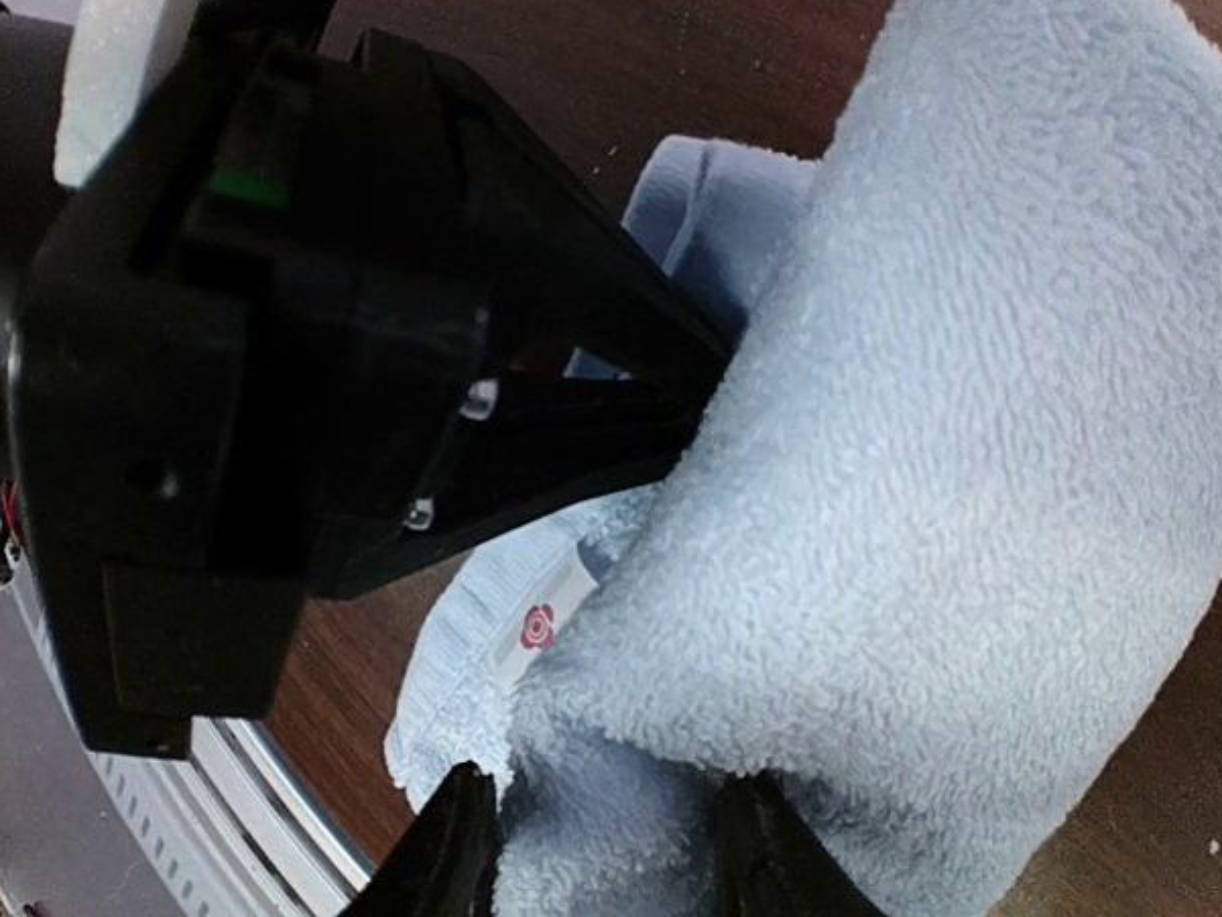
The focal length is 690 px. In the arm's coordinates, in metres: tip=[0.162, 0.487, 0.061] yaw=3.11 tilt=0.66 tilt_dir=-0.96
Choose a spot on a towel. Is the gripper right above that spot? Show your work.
Towel: at (930, 560)
Going straight down, the gripper lands at: (605, 794)
Error right in the picture ≈ 0.044 m
Error up in the picture ≈ 0.037 m
Picture right, in the arm's axes = (cos(yaw), sin(yaw)) = (cos(3.11), sin(3.11)) = (-1.000, 0.032)
Picture up, in the arm's axes = (-sin(yaw), cos(yaw)) = (-0.032, -1.000)
Move = error right × picture right + error up × picture up = 0.044 × (-1.000, 0.032) + 0.037 × (-0.032, -1.000) = (-0.045, -0.036) m
Target = tip + move = (0.162, 0.487) + (-0.045, -0.036) = (0.117, 0.451) m
Distance to move = √((-0.045)² + (-0.036)²) = 0.058 m
Lined up (within 0.02 m)? 0.058 ≥ 0.02, so no
